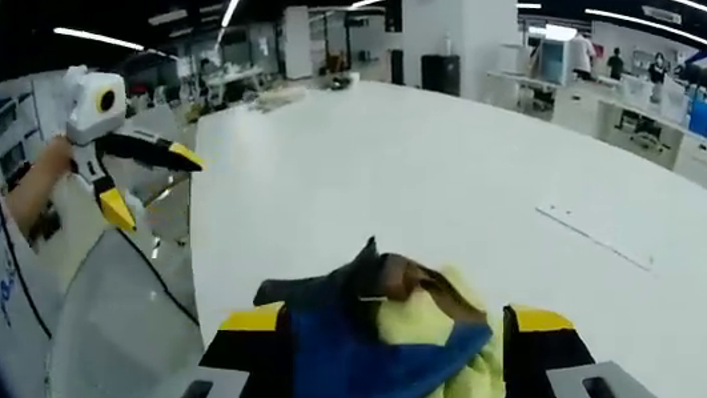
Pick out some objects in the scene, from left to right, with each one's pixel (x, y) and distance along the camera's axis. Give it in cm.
- white office chair: [216, 91]; 451.8 cm
- white drawer cabinet: [577, 112]; 191.0 cm

